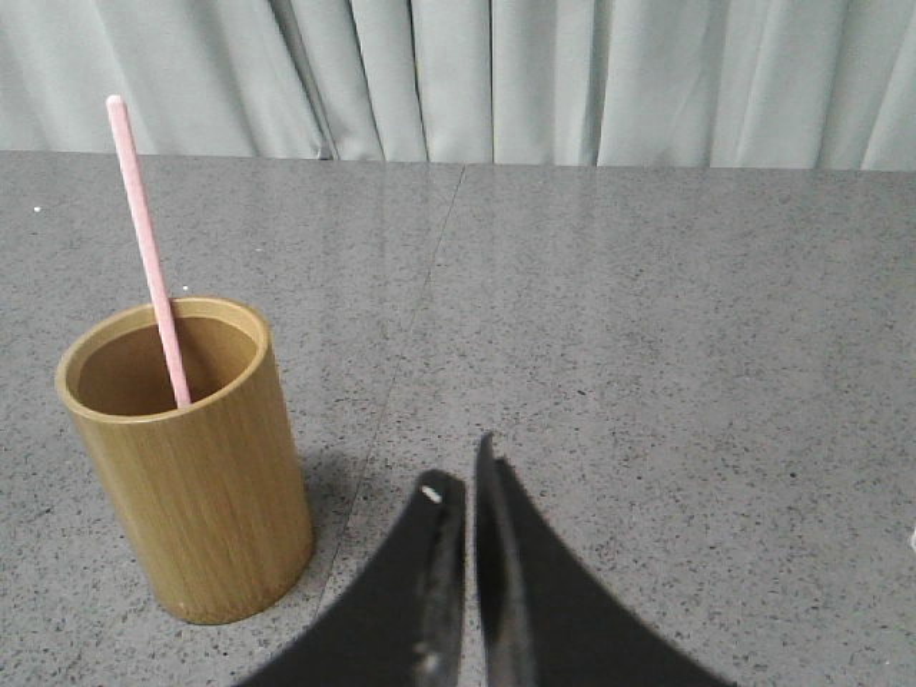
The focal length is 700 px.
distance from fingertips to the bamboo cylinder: 7.5 inches
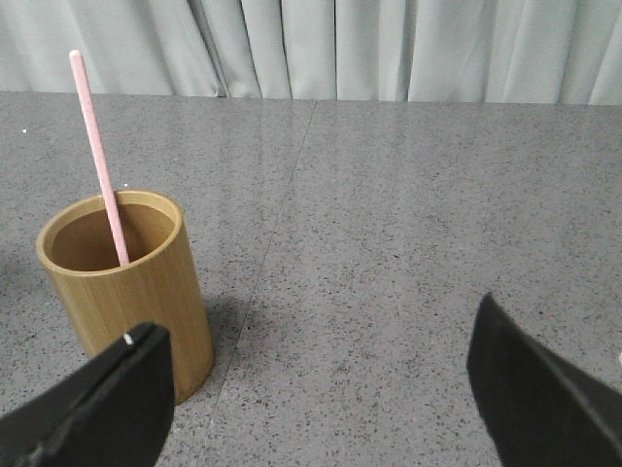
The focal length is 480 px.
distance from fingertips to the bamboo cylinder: 7.2 inches
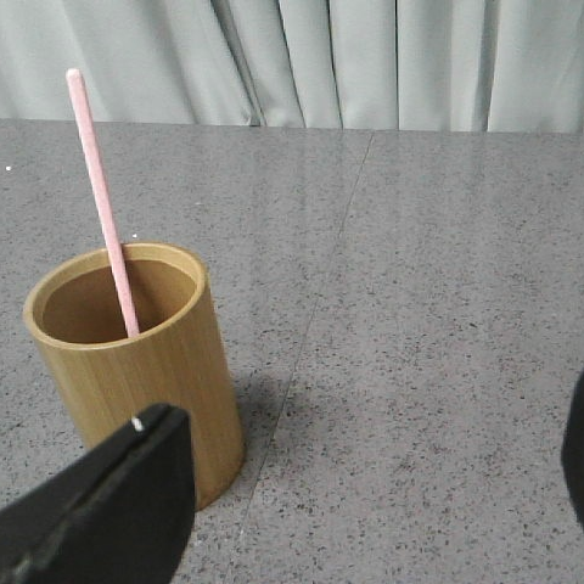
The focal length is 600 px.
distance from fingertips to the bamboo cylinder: 7.3 inches
